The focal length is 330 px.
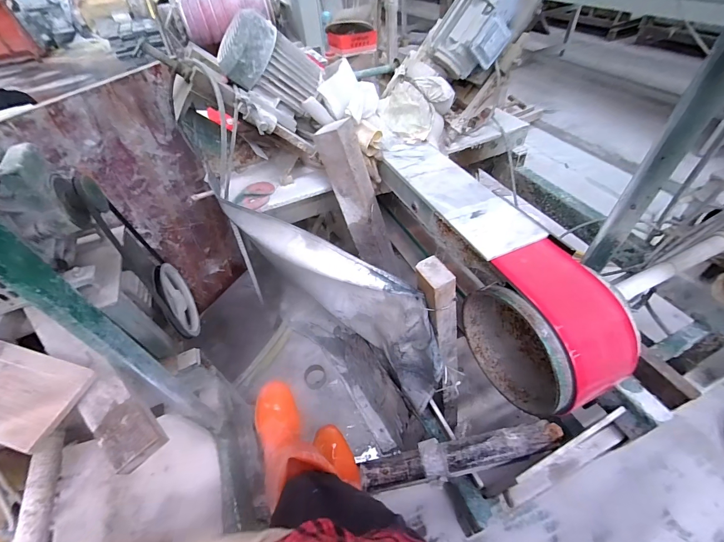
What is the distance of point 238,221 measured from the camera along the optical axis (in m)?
0.891

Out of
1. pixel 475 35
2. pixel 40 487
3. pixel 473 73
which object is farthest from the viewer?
pixel 473 73

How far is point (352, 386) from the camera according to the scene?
4.110 ft

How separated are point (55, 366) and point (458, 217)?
77.5 centimetres

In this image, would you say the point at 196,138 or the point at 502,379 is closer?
the point at 502,379

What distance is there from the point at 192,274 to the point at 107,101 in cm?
68.8

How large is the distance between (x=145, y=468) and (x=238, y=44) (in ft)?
3.150

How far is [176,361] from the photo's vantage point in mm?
813

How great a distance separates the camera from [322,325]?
1348 mm

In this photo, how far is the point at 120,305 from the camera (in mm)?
676

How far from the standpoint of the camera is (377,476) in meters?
0.765

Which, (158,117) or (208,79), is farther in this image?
(158,117)

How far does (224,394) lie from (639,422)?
1.002 metres

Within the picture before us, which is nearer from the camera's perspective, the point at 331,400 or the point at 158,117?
the point at 158,117

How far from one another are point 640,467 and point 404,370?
2.735ft

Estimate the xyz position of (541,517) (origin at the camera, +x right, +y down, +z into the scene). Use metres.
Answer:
(0.526, 0.723, 0.951)

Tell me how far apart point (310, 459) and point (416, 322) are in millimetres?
367

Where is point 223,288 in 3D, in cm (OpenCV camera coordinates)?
(-68.6, 8.7, 160.8)

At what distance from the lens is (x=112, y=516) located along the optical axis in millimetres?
681

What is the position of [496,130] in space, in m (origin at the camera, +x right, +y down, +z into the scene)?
(0.449, -0.469, 1.087)

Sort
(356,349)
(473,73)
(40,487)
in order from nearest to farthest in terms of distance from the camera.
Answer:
(40,487) < (473,73) < (356,349)

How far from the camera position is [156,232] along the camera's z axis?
1.163 meters

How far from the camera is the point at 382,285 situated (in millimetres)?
729
